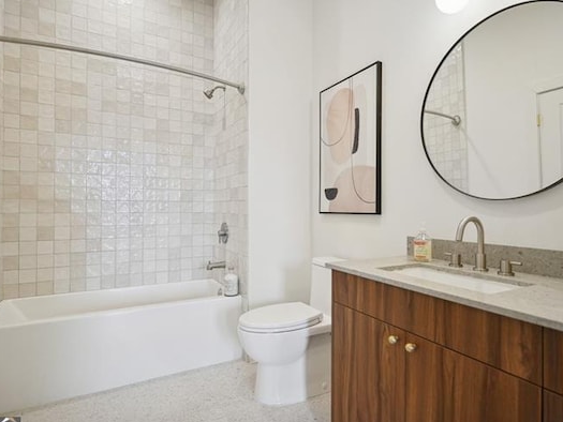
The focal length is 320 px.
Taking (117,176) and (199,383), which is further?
(117,176)

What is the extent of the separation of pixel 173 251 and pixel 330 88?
6.16ft

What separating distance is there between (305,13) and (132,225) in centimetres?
220

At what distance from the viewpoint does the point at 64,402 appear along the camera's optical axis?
1.86 m

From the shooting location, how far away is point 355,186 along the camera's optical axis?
80.9 inches

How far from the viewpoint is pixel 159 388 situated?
1.98 m

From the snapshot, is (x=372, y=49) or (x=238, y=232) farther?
(x=238, y=232)

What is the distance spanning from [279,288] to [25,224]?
74.3 inches

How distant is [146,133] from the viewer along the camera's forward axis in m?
2.77

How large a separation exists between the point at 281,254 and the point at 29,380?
1616 mm

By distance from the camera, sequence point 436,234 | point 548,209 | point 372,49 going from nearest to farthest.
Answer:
1. point 548,209
2. point 436,234
3. point 372,49

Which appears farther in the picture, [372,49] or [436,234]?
[372,49]

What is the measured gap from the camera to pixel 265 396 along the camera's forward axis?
1778 mm

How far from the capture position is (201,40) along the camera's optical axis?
9.82 feet

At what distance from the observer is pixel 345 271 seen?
1.29 meters

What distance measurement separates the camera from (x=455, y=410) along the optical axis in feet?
2.95

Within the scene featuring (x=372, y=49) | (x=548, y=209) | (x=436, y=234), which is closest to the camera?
(x=548, y=209)

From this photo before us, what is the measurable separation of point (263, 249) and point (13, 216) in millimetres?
1777

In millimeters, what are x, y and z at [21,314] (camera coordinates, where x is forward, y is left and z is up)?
(2311, 1782, -714)

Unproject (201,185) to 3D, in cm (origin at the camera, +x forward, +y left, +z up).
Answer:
(298, 73, 23)

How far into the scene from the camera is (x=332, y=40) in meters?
2.30

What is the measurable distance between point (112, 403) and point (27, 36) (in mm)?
2588

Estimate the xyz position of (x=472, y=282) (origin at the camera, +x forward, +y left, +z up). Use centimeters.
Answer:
(120, -73, -27)
